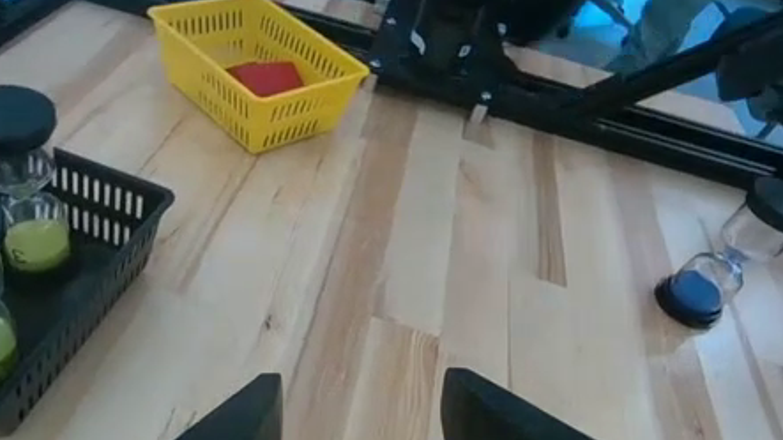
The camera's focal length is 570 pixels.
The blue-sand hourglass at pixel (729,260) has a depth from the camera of 37.4 centimetres.
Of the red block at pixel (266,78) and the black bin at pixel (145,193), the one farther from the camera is the red block.
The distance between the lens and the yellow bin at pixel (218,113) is 45.0 centimetres.
